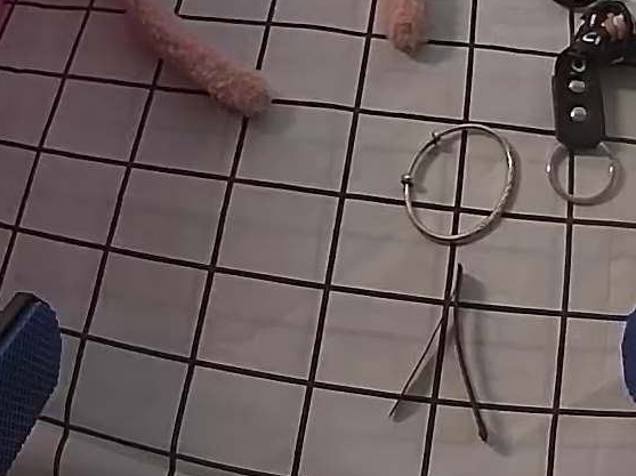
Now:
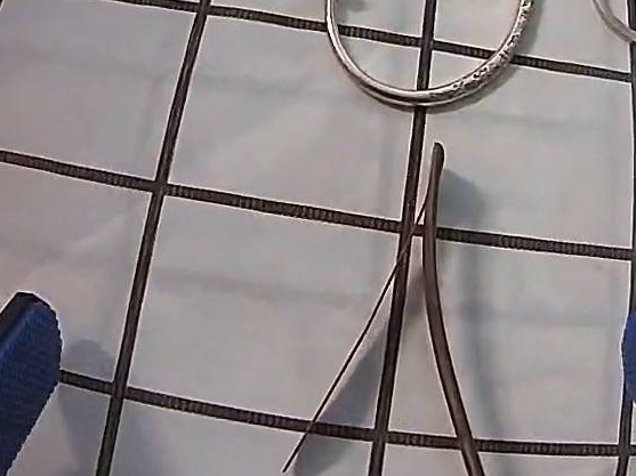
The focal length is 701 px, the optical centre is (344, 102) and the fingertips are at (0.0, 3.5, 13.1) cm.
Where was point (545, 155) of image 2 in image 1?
[517, 265]
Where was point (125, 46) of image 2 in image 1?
[301, 218]
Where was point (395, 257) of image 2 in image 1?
[440, 318]
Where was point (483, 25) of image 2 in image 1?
[487, 197]
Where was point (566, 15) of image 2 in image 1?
[533, 187]
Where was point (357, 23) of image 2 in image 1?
[421, 200]
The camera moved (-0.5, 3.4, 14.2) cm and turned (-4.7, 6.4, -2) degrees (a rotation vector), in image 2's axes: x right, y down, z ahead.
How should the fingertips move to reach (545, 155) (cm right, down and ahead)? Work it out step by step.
Match in image 1: (517, 265)
Lens distortion: small
With the camera's turn undone = (517, 265) rotated by (4.7, -6.4, 2) degrees = (429, 207)
Parallax in x = 429 - 545 = -116 px
Pixels from centre = 429 - 344 = 85 px
Depth = (focal length · move right - pixels from centre · move ahead) / parallax = (701 · (-0.5) - 85 · 14.2) / (-116) = (-350.5 - 1207) / (-116) = -1557.5 / (-116) = 13.4 cm
Right of the camera = (x - centre x) · depth / focal length = (545 - 344) · 13.4 / 701 = 3.8 cm
Down from the camera = (y - centre y) · depth / focal length = (155 - 102) · 13.4 / 701 = 1.0 cm
From the fingertips = (right, down, depth) - fingertips = (3.8, 1.0, 13.4) - (0.0, 3.5, 13.1) = (3.8, -2.5, 0.3) cm
Is that point where the fingertips would close? no
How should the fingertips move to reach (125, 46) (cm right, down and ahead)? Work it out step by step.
Match in image 1: (301, 218)
Lens distortion: small
With the camera's turn undone = (301, 218) rotated by (4.7, -6.4, 2) degrees = (219, 158)
Parallax in y = 158 - 46 = 112 px
Pixels from centre = 158 - 102 = 56 px
Depth = (focal length · move down - pixels from centre · move ahead) / parallax = (701 · 3.4 - 56 · 14.2) / 112 = (2383.4 - 795.2) / 112 = 1588.2 / 112 = 14.2 cm
Right of the camera ≈ -4.6 cm
Down from the camera ≈ -1.2 cm
From the fingertips = (right, down, depth) - fingertips = (-4.6, -1.2, 14.2) - (0.0, 3.5, 13.1) = (-4.6, -4.7, 1.1) cm
Is that point where the fingertips would close? no
